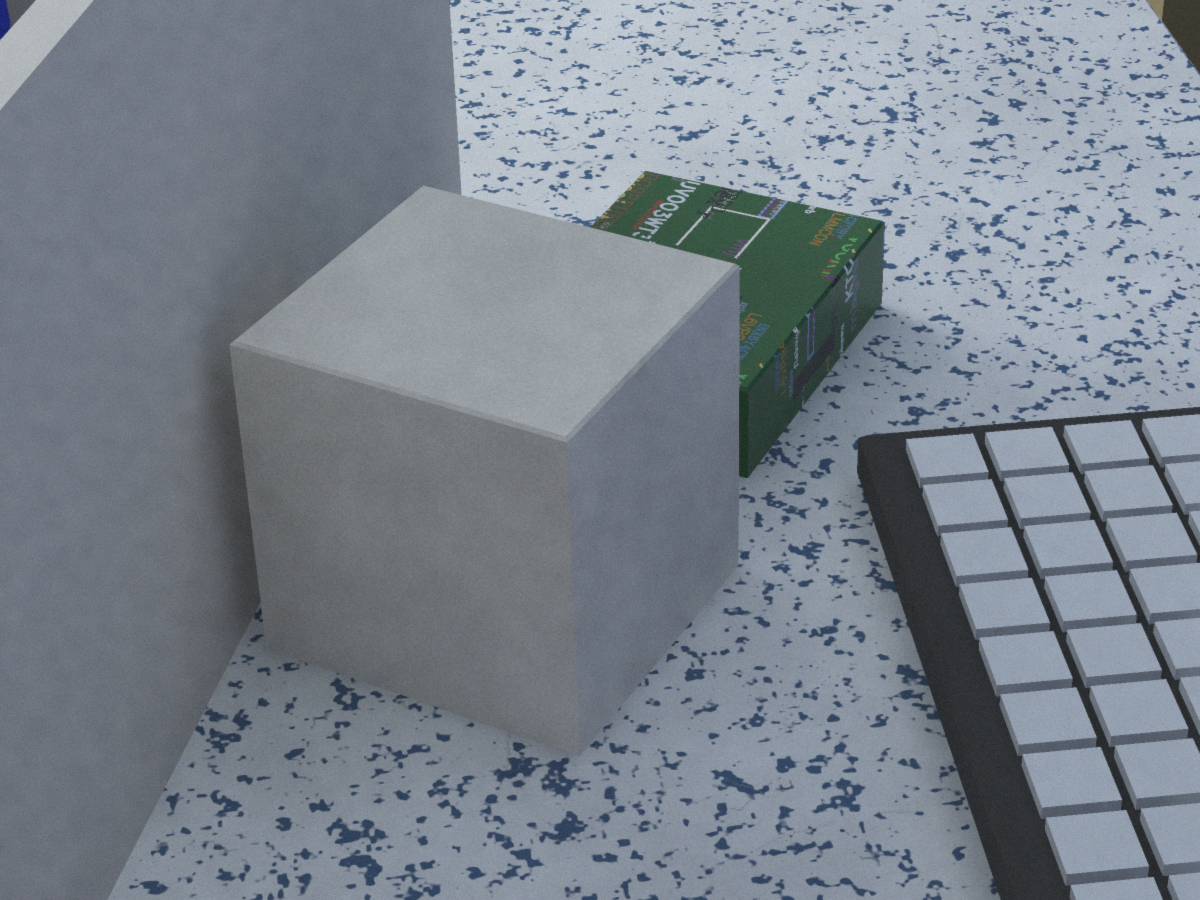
how far away is the box seen at <494, 461> from the camera in this shot
Answer in m.
0.536

Report the depth value at the spot at <685, 437>. Answer in m.
0.575

Could you estimate how far the spot at <505, 502> is from the camera? Answer in m.
0.540

Is the camera more than 0.92 m away from the spot at <1159, 665>? Answer yes or no.
No

am i right that the spot at <904, 567> is further from camera than the spot at <17, 532>
Answer yes or no.
Yes

Give me the range from the camera to the spot at <313, 822>. Answer in m.
0.555

